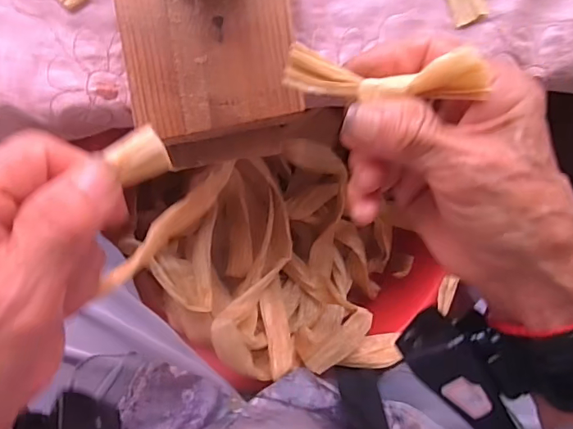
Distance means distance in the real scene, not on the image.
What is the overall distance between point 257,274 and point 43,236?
253mm

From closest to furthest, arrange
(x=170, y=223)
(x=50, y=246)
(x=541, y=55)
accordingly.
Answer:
(x=50, y=246) < (x=170, y=223) < (x=541, y=55)

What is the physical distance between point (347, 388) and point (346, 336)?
0.133 ft

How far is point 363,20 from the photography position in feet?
0.940

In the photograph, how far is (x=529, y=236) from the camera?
174mm

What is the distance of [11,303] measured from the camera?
141 millimetres

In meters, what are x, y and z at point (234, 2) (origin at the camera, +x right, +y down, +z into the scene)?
(-0.026, -0.109, 0.239)

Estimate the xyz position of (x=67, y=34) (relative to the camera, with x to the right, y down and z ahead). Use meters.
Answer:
(-0.125, -0.103, 0.265)

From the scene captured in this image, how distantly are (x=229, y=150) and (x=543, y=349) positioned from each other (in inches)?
6.98

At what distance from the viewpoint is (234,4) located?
239mm

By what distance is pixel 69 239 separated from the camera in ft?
0.500

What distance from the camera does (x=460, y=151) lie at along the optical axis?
6.79 inches

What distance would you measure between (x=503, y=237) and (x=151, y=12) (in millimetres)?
193

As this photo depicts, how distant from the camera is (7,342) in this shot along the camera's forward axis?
0.467 ft

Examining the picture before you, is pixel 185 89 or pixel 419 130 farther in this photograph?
pixel 185 89

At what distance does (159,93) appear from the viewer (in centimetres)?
23.4

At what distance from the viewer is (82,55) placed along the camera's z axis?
266mm

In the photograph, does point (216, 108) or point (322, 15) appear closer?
point (216, 108)

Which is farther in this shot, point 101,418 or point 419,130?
point 101,418

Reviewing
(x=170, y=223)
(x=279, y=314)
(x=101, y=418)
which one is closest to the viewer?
(x=101, y=418)

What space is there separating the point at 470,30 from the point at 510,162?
0.161 m

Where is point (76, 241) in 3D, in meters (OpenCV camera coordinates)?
(-0.070, 0.009, 0.156)

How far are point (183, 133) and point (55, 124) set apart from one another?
87 mm
